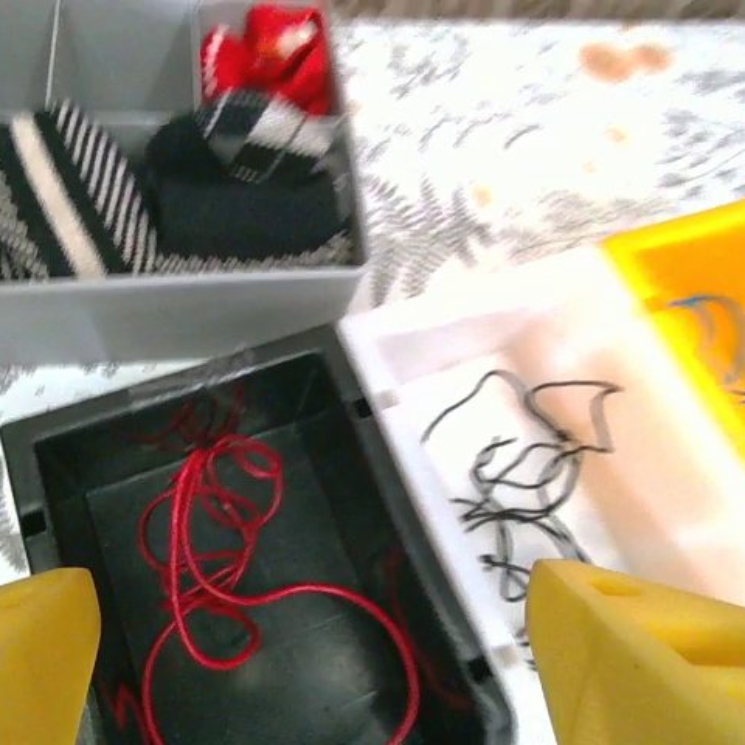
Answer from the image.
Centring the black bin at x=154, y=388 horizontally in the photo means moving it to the right.
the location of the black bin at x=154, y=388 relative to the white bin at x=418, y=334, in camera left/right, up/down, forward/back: 9.5 centimetres to the left, 2.0 centimetres down and 3.3 centimetres back
